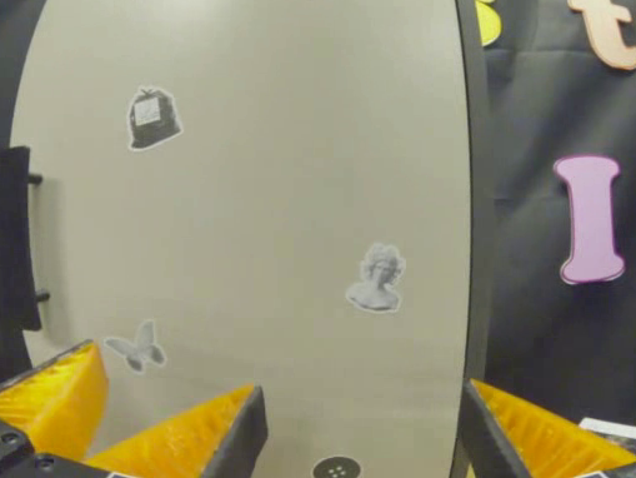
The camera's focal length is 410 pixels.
depth of the point at (445, 199): 0.238 meters
distance the point at (170, 205) to the point at (536, 305): 0.652 meters
distance from camera to the point at (491, 376): 0.643 meters
depth reading for the point at (572, 84): 0.668 meters
far object the point at (264, 152) vs the point at (579, 388): the point at (579, 388)
